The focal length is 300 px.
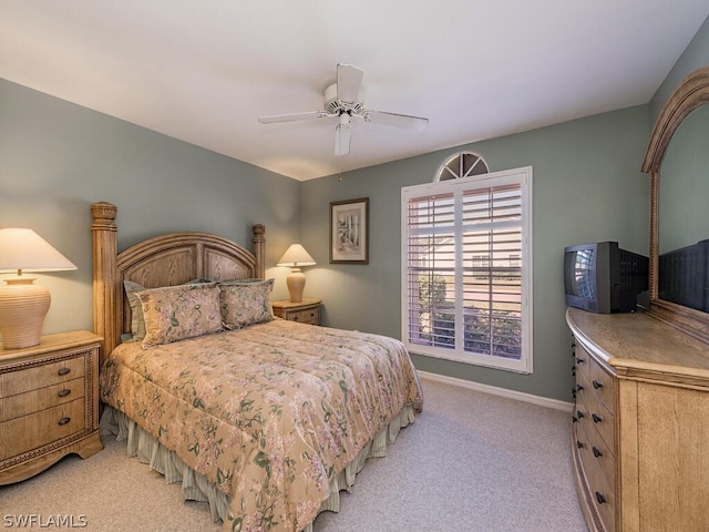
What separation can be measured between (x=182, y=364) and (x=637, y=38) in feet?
11.1

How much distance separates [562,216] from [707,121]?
1.31 metres

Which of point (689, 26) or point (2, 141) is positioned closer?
point (689, 26)

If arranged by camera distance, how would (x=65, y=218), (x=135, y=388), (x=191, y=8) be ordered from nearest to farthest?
(x=191, y=8), (x=135, y=388), (x=65, y=218)

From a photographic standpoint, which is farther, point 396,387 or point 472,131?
point 472,131

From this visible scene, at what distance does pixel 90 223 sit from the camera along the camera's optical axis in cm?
252

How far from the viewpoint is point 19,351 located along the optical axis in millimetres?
1842

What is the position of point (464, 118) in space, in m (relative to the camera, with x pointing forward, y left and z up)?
(2.65, -0.99, 1.32)

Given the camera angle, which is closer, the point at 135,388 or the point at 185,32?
the point at 185,32

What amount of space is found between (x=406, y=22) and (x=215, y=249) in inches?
110

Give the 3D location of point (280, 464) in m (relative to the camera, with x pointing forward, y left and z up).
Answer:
(1.31, 0.33, -0.88)

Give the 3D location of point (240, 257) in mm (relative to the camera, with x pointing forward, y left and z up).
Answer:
(3629, 1392, 102)

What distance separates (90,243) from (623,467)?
3.68 metres

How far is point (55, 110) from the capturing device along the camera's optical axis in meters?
2.34

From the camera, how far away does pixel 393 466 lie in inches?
79.8

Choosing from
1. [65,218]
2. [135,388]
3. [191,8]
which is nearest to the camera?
[191,8]

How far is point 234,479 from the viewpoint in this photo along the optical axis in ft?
4.49

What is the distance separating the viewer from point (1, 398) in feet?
5.77

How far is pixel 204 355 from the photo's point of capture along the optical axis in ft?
6.75

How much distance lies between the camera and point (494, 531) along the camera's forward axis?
59.9 inches

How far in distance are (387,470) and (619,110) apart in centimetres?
341

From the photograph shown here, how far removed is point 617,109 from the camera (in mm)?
2508

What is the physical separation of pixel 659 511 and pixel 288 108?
10.1ft
